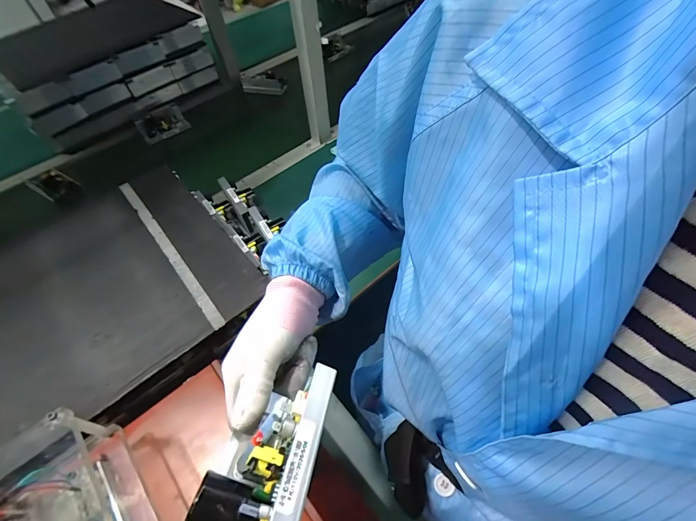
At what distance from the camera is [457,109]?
0.188 meters

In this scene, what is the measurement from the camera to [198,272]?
548 mm

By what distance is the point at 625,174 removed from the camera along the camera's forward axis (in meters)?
0.134

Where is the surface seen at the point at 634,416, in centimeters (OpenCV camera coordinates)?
(11.5, 6.3, 14.0)

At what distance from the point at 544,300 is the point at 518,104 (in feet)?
0.291

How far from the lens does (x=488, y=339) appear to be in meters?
0.186

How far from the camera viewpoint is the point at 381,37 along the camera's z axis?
4.108ft

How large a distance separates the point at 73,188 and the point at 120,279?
0.473 meters

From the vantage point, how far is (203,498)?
200 millimetres

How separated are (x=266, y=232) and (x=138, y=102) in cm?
68.5

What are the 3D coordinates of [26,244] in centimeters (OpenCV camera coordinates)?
(-59.0, -2.9, 63.8)

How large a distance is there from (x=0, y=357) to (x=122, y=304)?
0.163 meters

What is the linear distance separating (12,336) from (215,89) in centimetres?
86.3

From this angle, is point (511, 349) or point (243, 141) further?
point (243, 141)

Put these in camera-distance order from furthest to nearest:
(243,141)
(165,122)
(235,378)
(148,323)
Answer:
(243,141) → (165,122) → (148,323) → (235,378)

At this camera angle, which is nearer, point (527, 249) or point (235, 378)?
point (527, 249)

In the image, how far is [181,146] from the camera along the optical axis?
100.6 centimetres

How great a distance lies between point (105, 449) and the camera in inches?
15.13

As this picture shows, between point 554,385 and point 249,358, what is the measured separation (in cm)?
21.7

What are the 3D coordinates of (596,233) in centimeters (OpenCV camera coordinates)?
(10.0, -1.1, 14.0)

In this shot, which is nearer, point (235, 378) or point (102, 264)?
point (235, 378)

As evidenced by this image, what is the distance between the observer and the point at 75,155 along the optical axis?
3.125 ft

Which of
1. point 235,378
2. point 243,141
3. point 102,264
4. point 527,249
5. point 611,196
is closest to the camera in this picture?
point 611,196
